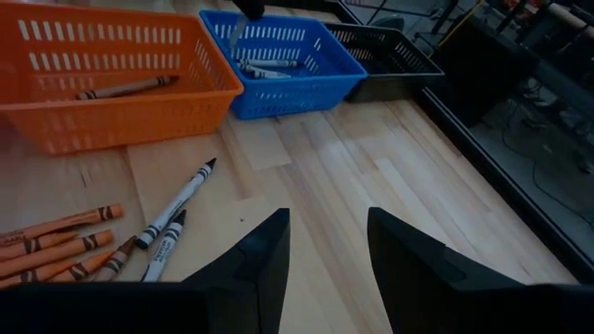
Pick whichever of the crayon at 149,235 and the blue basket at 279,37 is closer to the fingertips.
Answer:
the crayon
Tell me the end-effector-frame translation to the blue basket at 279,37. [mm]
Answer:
36 millimeters left, 76 millimeters up, 300 millimeters forward
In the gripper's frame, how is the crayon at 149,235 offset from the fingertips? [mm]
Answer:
109 millimeters left, 55 millimeters down, 72 millimeters forward
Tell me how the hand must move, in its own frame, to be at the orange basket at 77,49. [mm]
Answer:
198 millimeters left, 61 millimeters up, 172 millimeters forward
